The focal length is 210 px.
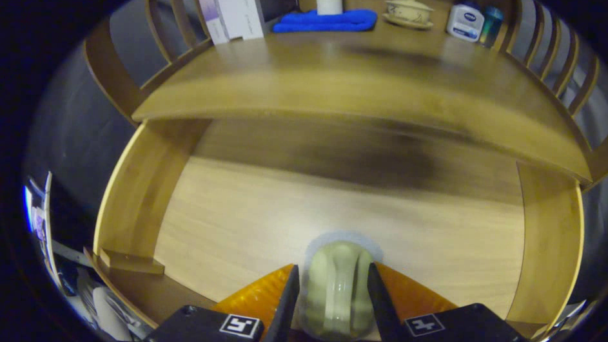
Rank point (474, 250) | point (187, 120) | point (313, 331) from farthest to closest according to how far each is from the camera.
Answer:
point (187, 120)
point (474, 250)
point (313, 331)

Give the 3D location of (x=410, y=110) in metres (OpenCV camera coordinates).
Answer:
(0.063, -0.044, 0.111)

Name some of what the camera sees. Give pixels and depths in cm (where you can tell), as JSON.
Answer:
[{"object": "blue cloth", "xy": [325, 21]}, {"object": "drawer", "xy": [240, 221], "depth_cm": 21.6}, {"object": "pale green cup", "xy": [335, 292], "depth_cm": 11.8}, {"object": "countertop", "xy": [336, 79], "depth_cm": 13.7}]

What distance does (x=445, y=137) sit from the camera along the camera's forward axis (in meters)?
0.102

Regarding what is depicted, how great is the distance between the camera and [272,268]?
182 mm

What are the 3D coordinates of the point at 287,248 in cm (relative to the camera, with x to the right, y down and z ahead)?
(-1.9, 8.7, 19.2)

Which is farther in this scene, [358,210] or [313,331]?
[358,210]

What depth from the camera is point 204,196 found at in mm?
242

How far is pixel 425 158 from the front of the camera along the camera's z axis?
0.224 m

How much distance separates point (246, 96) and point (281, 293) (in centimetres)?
15.0

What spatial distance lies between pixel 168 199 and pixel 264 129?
182 millimetres

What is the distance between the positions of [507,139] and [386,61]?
12.5 cm

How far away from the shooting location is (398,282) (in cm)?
9.8

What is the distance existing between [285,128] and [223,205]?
0.143 meters

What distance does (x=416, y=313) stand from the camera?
0.061m

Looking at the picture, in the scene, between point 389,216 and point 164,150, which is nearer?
point 389,216

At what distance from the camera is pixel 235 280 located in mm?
179

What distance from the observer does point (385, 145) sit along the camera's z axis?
24.4 centimetres
